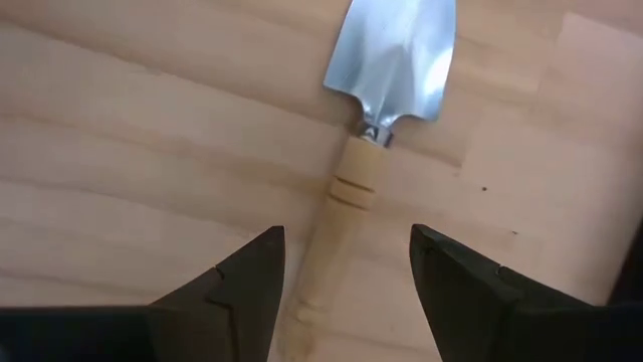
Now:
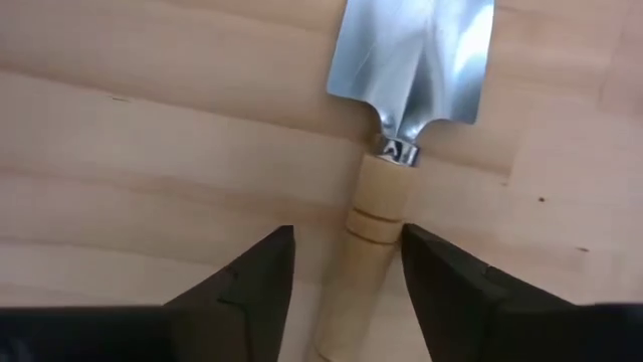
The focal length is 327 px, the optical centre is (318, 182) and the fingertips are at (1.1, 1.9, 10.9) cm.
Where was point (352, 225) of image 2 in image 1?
[336, 192]
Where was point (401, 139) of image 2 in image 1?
[379, 125]
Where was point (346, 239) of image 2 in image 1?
[329, 203]
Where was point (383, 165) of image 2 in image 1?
[364, 144]
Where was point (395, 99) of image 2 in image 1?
[376, 95]
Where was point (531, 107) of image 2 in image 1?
[479, 114]
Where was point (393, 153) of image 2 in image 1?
[371, 135]
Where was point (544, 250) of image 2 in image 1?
[484, 230]
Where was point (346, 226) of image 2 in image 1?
[329, 192]
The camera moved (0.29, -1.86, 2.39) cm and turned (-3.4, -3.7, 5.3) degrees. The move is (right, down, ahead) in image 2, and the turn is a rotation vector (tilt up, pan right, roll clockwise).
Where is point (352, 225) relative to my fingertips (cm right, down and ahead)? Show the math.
Same point in image 1: (336, 192)
Lens distortion: small
With the camera's turn undone = (336, 192) rotated by (3.4, 3.7, -5.3) degrees = (357, 170)
Parallax in y = 170 - 225 = -55 px
Pixels from centre = 170 - 182 = -12 px
Depth = (focal length * move down - pixels from centre * move ahead) / parallax = (327 * (-1.86) - (-12) * 2.39) / (-55) = (-608.22 - (-28.68)) / (-55) = -579.54 / (-55) = 10.5 cm
Right of the camera = (x - centre x) * depth / focal length = (352 - 318) * 10.5 / 327 = 1.1 cm
Down from the camera = (y - centre y) * depth / focal length = (225 - 182) * 10.5 / 327 = 1.4 cm
From the fingertips = (right, down, depth) - fingertips = (1.1, 1.4, 10.5) - (1.1, 1.9, 10.9) = (0.0, -0.5, -0.4) cm
If I closed now, would that point be between the fingertips? yes
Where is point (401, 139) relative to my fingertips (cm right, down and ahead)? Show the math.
Same point in image 1: (379, 125)
Lens distortion: small
With the camera's turn undone = (379, 125) rotated by (3.4, 3.7, -5.3) degrees = (395, 97)
Parallax in y = 97 - 139 = -42 px
Pixels from centre = 97 - 182 = -85 px
Depth = (focal length * move down - pixels from centre * move ahead) / parallax = (327 * (-1.86) - (-85) * 2.39) / (-42) = (-608.22 - (-203.15)) / (-42) = -405.07 / (-42) = 9.6 cm
Right of the camera = (x - centre x) * depth / focal length = (401 - 318) * 9.6 / 327 = 2.4 cm
Down from the camera = (y - centre y) * depth / focal length = (139 - 182) * 9.6 / 327 = -1.3 cm
From the fingertips = (right, down, depth) - fingertips = (2.4, -1.3, 9.6) - (1.1, 1.9, 10.9) = (1.3, -3.2, -1.3) cm
If I closed now, would that point be between the fingertips? no
